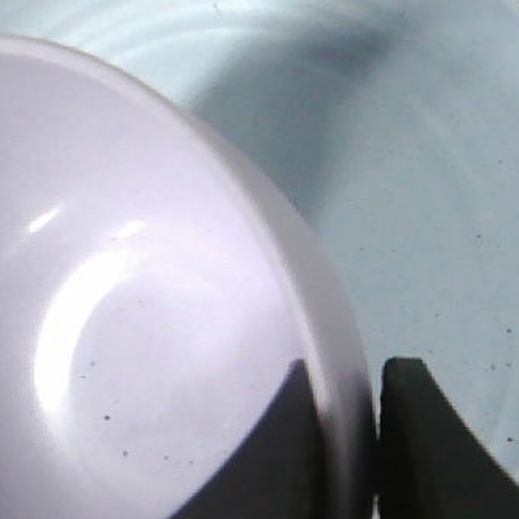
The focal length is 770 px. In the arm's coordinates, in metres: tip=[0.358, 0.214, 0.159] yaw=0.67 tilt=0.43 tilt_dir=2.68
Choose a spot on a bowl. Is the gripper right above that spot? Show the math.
Bowl: pixel (50, 343)
Spot straight below the gripper: (364, 416)
Gap right in the picture ≈ -0.075 m
Gap up in the picture ≈ 0.003 m
Picture right, in the arm's axes = (cos(yaw), sin(yaw)) = (cos(0.67), sin(0.67)) = (0.784, 0.621)
Picture up, in the arm's axes = (-sin(yaw), cos(yaw)) = (-0.621, 0.784)
Move = gap right * picture right + gap up * picture up = -0.075 * (0.784, 0.621) + 0.003 * (-0.621, 0.784) = (-0.061, -0.044) m
Goal = tip + move = (0.358, 0.214) + (-0.061, -0.044) = (0.297, 0.170) m
Distance to move = sqrt((-0.061)^2 + (-0.044)^2) = 0.075 m
Lined up (within 0.02 m)? 0.075 >= 0.02, so no
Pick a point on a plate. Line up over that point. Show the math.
Plate: pixel (485, 186)
Spot straight below the gripper: (364, 416)
Gap right in the picture ≈ 0.017 m
Gap up in the picture ≈ 0.042 m
Picture right, in the arm's axes = (cos(yaw), sin(yaw)) = (cos(0.67), sin(0.67)) = (0.784, 0.621)
Picture up, in the arm's axes = (-sin(yaw), cos(yaw)) = (-0.621, 0.784)
Move = gap right * picture right + gap up * picture up = 0.017 * (0.784, 0.621) + 0.042 * (-0.621, 0.784) = (-0.013, 0.043) m
Goal = tip + move = (0.358, 0.214) + (-0.013, 0.043) = (0.345, 0.257) m
Distance to move = sqrt((-0.013)^2 + 0.043^2) = 0.045 m
Already lined up (within 0.02 m)? 0.045 >= 0.02, so no
